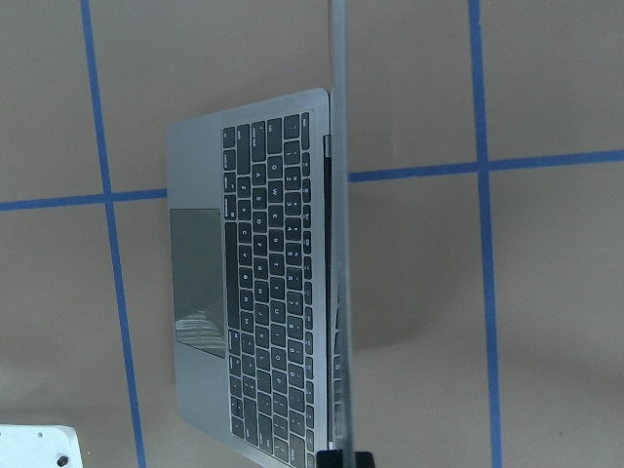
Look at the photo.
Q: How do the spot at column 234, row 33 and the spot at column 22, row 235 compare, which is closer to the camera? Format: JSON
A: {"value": "spot at column 234, row 33"}
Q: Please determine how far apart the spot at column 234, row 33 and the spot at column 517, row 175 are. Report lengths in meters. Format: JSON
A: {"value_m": 0.314}
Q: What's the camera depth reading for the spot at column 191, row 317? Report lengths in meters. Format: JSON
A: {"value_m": 0.485}
